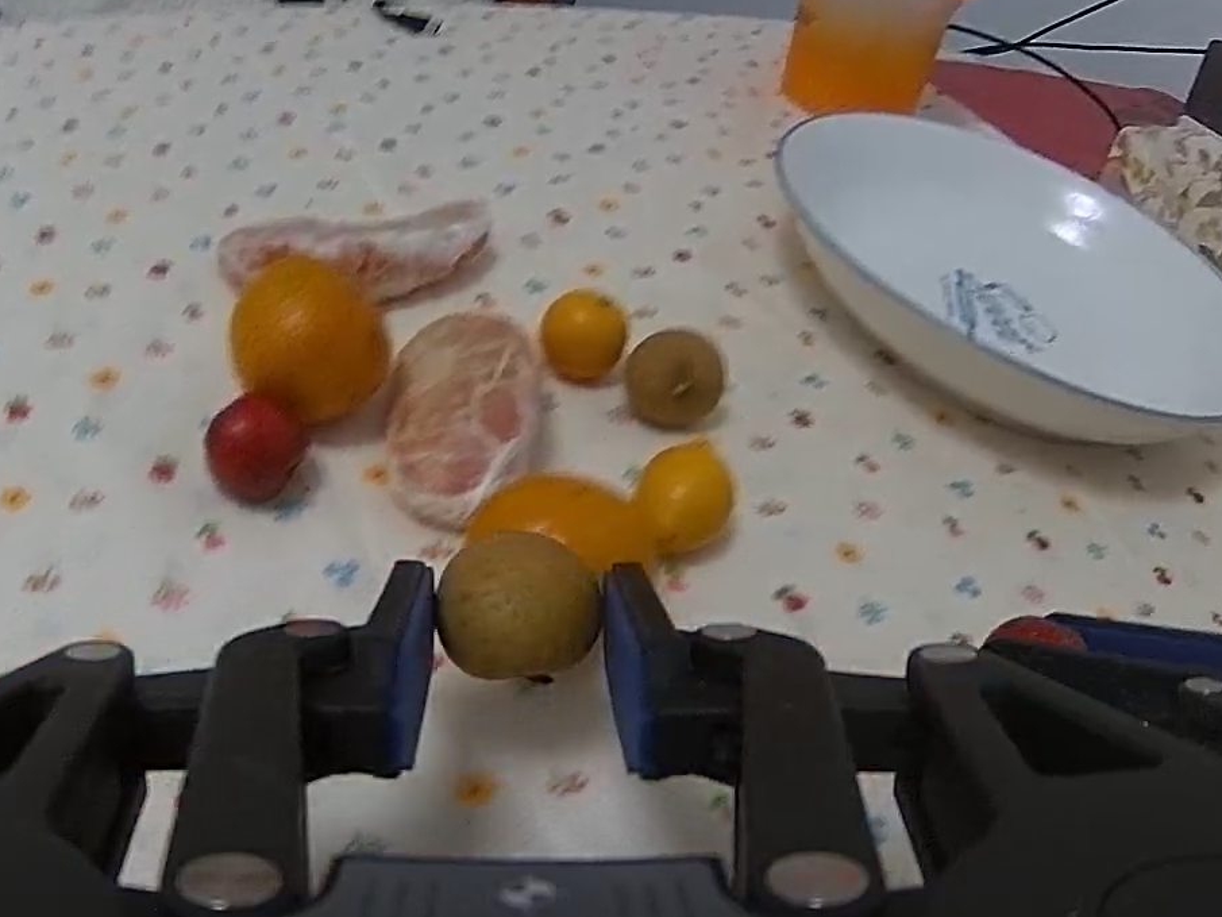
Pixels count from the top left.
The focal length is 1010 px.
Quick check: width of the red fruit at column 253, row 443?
2.2 centimeters

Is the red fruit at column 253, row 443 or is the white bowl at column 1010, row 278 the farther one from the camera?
the white bowl

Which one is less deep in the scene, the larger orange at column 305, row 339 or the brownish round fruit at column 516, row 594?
the brownish round fruit

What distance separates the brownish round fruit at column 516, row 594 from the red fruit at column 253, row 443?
9.5 centimeters

